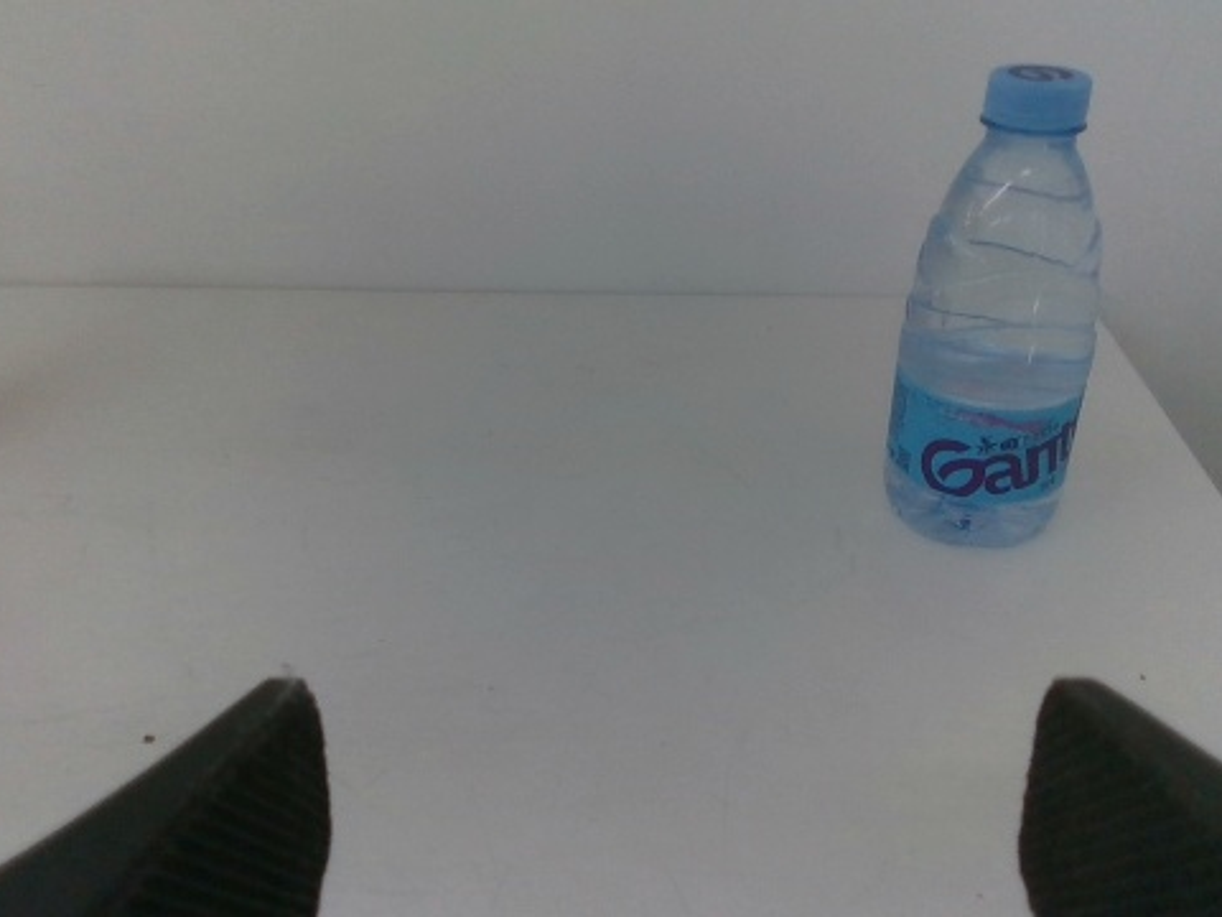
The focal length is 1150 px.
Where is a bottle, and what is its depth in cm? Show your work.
Position in the image: (999, 334)
Edge pixels: (953, 540), (1057, 68)
Size in pixels = √((1057 − 953)² + (540 − 68)²) = 483 px
Actual size ≈ 16.5 cm
Distance = focal length × actual size ÷ size in pixels = 1150 × 16.5 ÷ 483 = 39.3 cm
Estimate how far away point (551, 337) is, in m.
0.59
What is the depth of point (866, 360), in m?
0.57
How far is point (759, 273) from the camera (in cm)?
62.7
